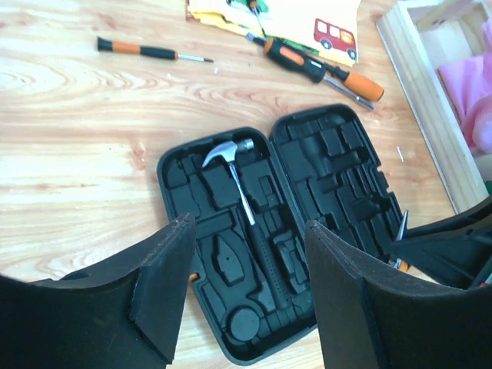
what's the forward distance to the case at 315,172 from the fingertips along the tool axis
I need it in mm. 199 millimetres
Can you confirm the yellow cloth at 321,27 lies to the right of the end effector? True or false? True
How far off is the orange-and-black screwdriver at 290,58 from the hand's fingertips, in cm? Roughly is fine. 35 centimetres
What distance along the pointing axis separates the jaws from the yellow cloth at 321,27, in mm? 430 millimetres
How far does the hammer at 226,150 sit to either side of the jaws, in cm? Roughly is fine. Left by 3 centimetres
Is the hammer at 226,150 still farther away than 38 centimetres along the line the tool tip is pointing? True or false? False
